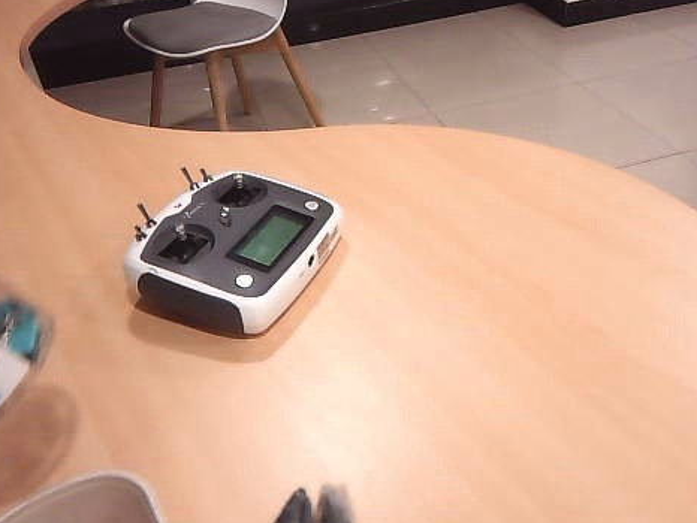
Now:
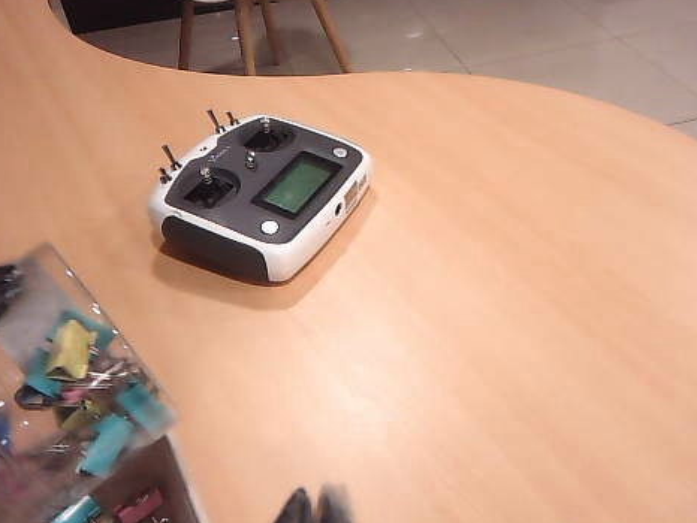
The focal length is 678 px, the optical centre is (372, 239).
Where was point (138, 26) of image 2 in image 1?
[109, 80]
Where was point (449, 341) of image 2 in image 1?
[422, 387]
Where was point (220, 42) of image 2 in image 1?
[192, 94]
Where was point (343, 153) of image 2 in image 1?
[314, 205]
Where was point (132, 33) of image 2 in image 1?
[105, 86]
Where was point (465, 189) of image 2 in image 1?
[434, 237]
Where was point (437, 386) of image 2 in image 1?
[412, 432]
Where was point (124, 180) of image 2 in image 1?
[99, 237]
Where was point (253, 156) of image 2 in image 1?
[227, 211]
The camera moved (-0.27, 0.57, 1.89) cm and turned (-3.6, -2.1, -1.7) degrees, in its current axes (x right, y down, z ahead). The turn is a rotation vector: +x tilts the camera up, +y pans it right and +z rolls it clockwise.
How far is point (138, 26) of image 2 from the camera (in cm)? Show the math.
Match in image 1: (109, 80)
Lens distortion: small
Corrected for the turn = (109, 80) rotated by (3.6, 2.1, 1.7) degrees = (138, 29)
Parallax in y = 29 - 26 = 3 px, too small to triangulate
Depth by eye ≈ 315.5 cm
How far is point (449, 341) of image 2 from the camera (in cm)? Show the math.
Match in image 1: (422, 387)
Lens distortion: small
Corrected for the turn = (422, 387) rotated by (3.6, 2.1, 1.7) degrees = (443, 345)
Parallax in x = 443 - 449 = -6 px, too small to triangulate
Depth by eye ≈ 50.7 cm
